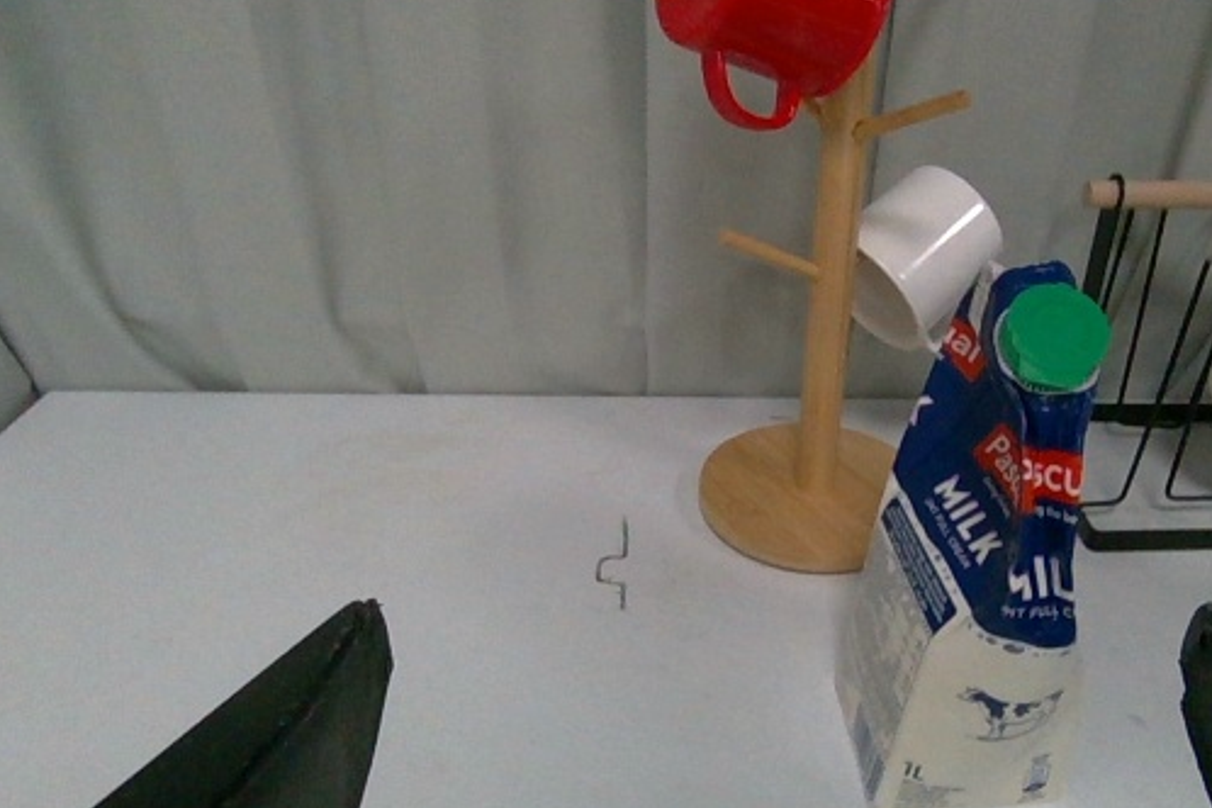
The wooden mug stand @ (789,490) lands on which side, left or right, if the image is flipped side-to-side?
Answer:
left
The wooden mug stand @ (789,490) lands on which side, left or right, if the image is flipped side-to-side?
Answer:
left
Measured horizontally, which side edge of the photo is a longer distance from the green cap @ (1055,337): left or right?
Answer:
left
